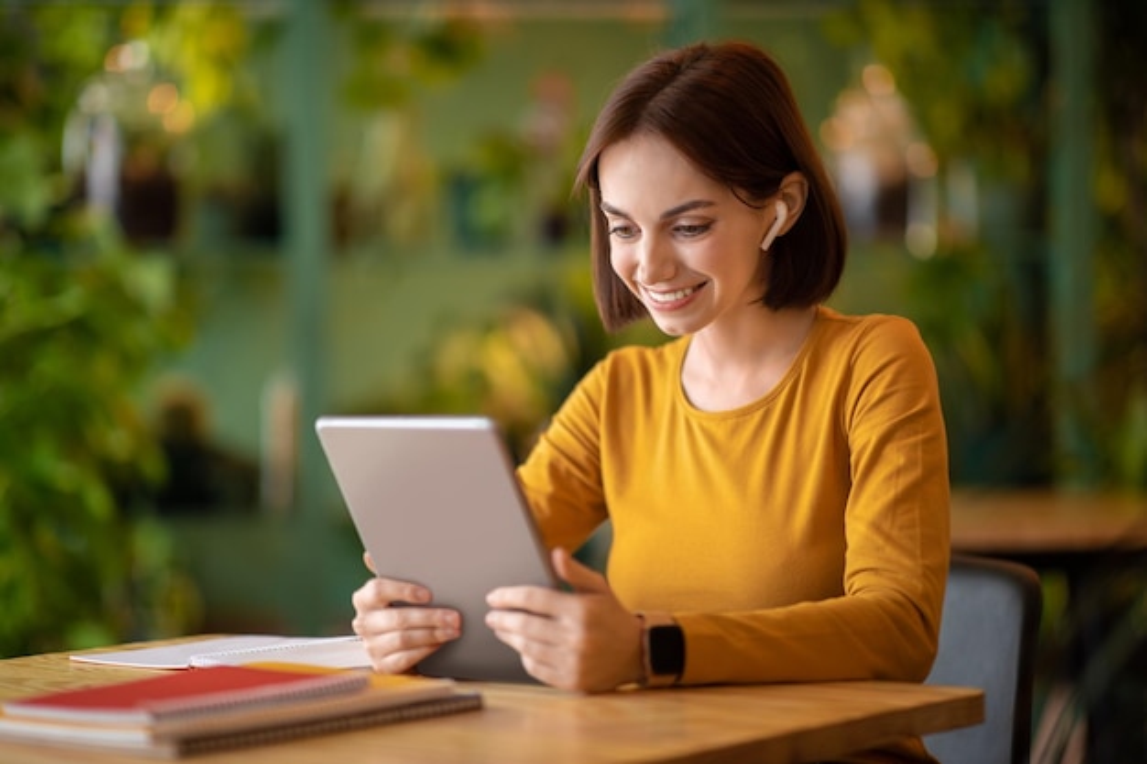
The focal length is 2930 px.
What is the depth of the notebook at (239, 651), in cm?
221.8
